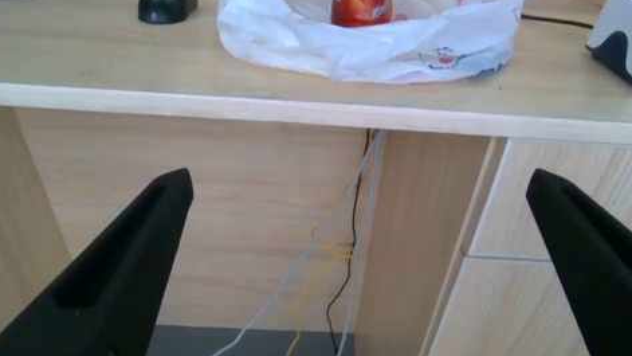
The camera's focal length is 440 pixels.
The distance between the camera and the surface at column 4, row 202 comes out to 0.856 m.
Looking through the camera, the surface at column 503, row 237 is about 0.415 m away.
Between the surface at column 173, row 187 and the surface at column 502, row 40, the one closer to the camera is the surface at column 173, row 187.
